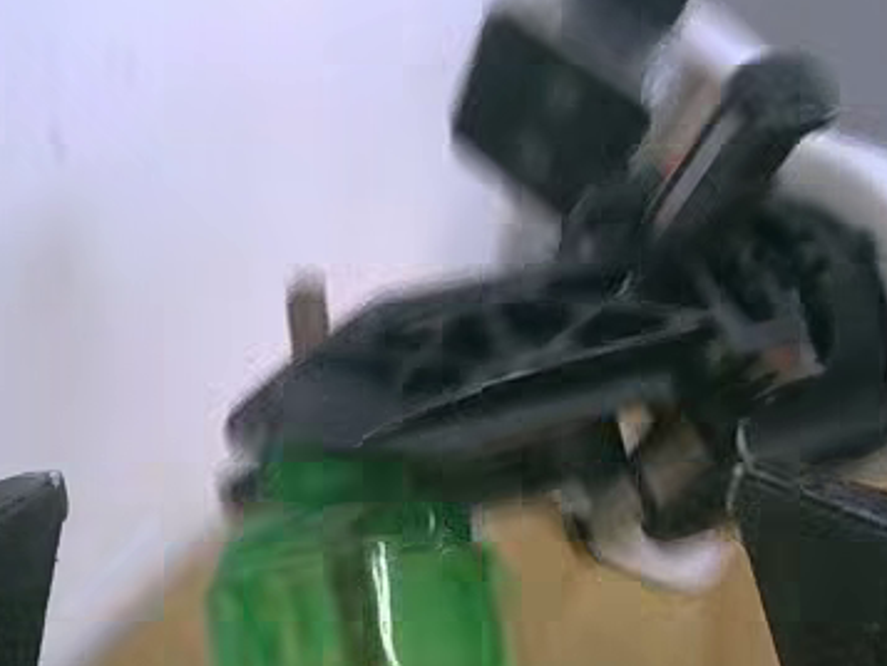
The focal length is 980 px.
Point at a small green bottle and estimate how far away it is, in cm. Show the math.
Location: (354, 622)
Edges: (209, 616), (493, 583)
Apparent size = sqrt((493 - 209)^2 + (616 - 583)^2) = 286 px
True size ≈ 3.5 cm
Distance from the camera = focal length * true size / apparent size = 980 * 3.5 / 286 = 12.0 cm
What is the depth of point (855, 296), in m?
0.146
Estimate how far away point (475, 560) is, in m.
0.121
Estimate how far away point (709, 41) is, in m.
0.175
